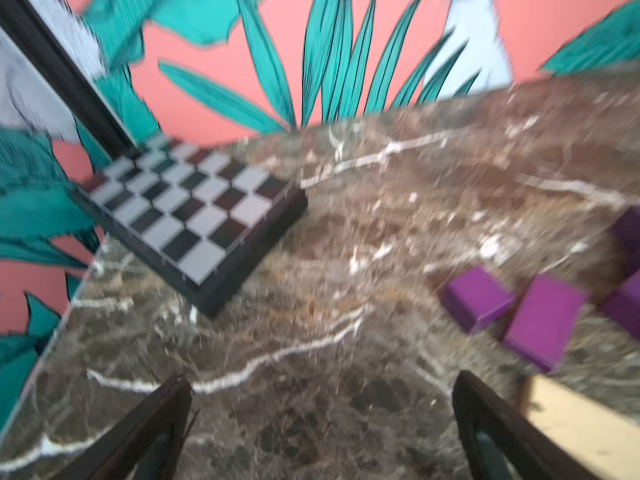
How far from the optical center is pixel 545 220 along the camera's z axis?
235 mm

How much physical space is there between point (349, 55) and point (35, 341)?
0.488 meters

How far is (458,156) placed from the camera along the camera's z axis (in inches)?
11.91

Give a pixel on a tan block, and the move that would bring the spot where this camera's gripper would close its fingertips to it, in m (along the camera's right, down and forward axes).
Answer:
(592, 425), offset (0.142, 0.042, 0.046)

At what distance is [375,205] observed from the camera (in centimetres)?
28.1

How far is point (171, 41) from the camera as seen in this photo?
34.2 cm

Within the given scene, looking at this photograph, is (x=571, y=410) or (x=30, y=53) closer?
(x=571, y=410)

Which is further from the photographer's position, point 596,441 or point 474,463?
point 596,441

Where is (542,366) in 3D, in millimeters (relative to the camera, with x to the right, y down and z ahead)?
(137, 73, 167)

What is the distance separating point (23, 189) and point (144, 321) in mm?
214

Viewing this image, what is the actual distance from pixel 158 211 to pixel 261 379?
20.0 cm

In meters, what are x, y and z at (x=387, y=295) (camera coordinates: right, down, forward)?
(0.055, 0.042, 0.220)

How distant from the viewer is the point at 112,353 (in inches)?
9.02

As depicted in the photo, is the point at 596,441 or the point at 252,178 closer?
the point at 596,441

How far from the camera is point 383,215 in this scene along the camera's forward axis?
0.270m

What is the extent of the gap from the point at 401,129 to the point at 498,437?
33.9 centimetres

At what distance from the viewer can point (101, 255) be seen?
30.3 centimetres

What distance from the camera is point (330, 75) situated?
385 mm
